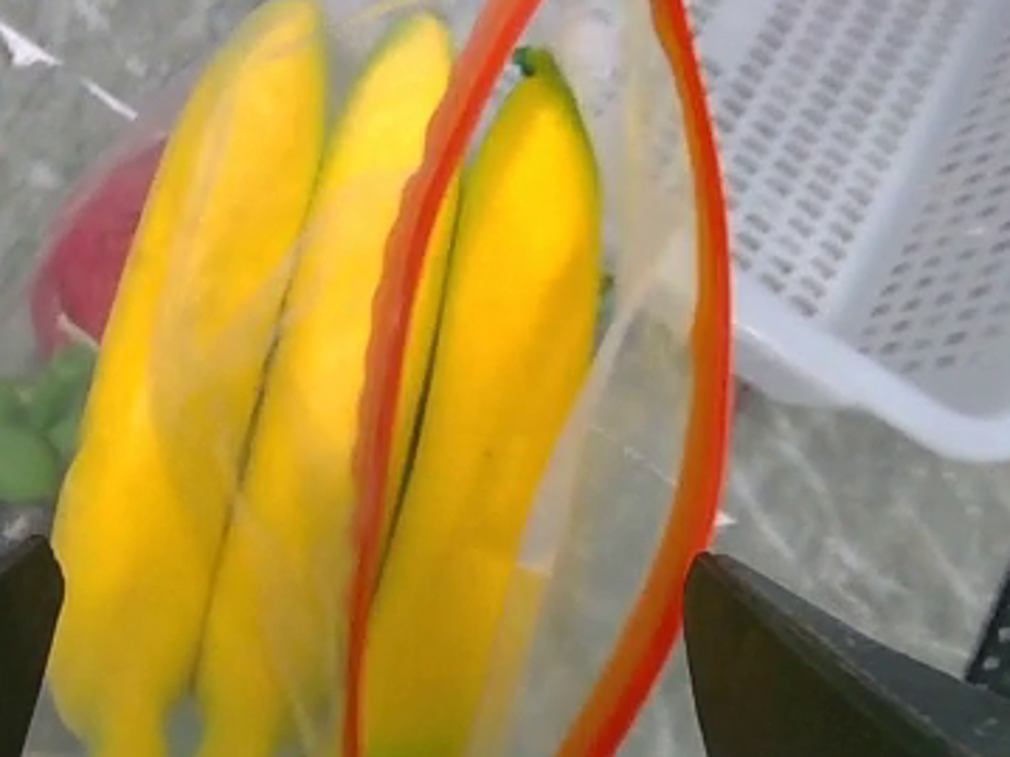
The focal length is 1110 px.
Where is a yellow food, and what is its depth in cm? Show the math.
Location: (521, 282)
Edge pixels: (420, 426), (549, 454)
Span in pixels = sqrt((549 - 420)**2 + (454 - 426)**2) = 132 px
True span ~ 2.3 cm
Depth = focal length * true span / span in pixels = 1110 * 2.3 / 132 = 19.3 cm
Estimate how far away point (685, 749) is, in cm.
38.6
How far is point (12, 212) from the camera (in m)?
0.373
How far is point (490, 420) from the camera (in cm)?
18.9
